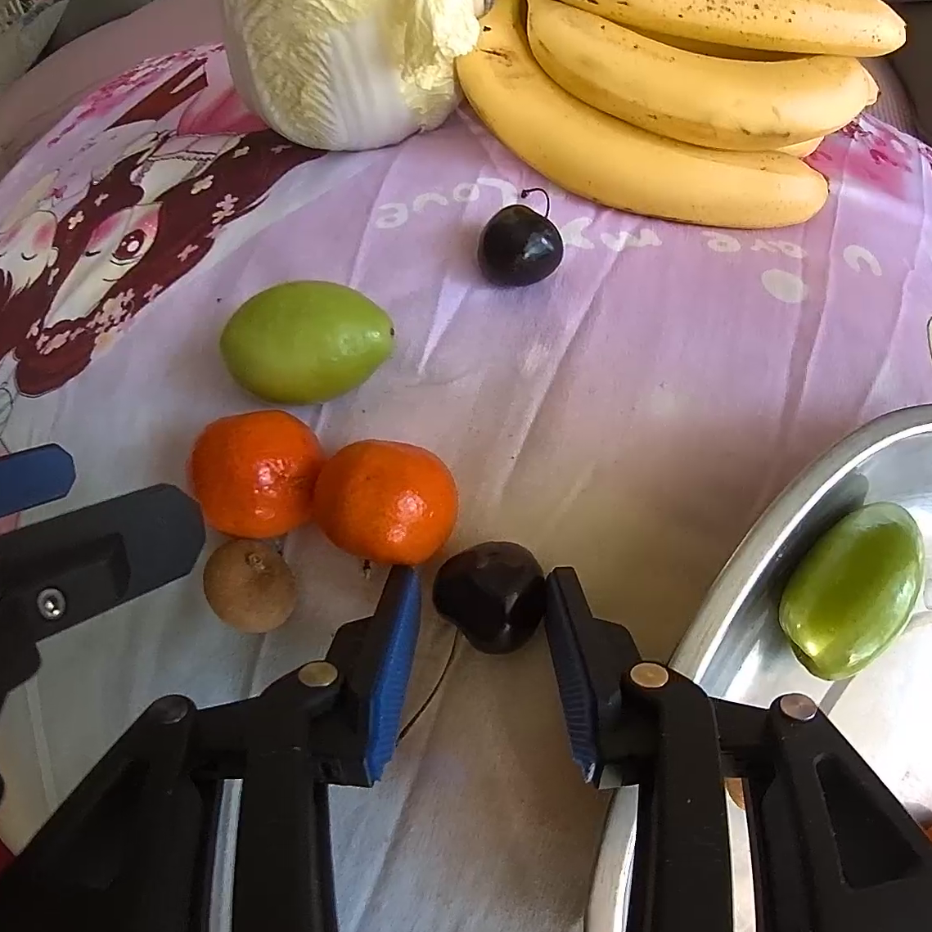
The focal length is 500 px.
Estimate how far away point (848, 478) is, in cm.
10.4
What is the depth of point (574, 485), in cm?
13.9
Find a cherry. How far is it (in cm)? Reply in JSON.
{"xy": [490, 596], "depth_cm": 11.4}
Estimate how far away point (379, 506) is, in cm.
11.6
